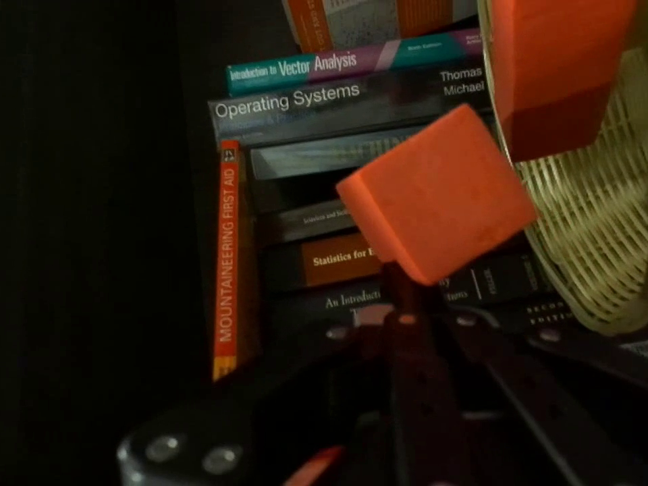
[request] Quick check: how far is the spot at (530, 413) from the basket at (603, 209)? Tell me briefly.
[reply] About 22.1 cm.
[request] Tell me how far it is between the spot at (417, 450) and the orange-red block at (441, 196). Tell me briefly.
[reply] 8.5 cm or so.
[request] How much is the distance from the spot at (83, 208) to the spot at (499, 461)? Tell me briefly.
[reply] Looks like 30.6 cm.
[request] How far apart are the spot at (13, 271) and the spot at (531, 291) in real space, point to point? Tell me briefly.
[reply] Approximately 27.8 cm.
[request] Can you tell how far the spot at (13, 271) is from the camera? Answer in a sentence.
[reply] It's 24.7 cm away.
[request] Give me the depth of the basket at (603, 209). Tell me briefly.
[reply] Looks like 27.0 cm.
